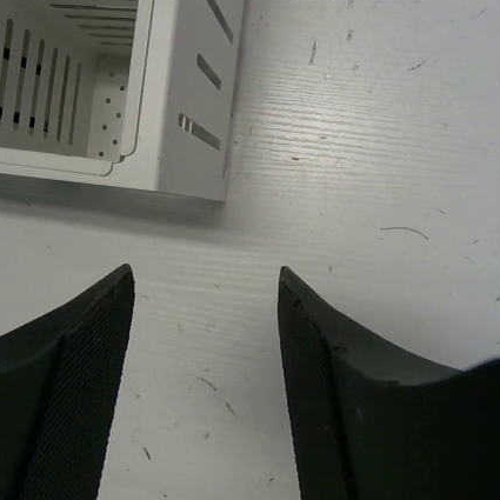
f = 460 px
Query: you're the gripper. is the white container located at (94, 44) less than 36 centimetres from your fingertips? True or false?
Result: True.
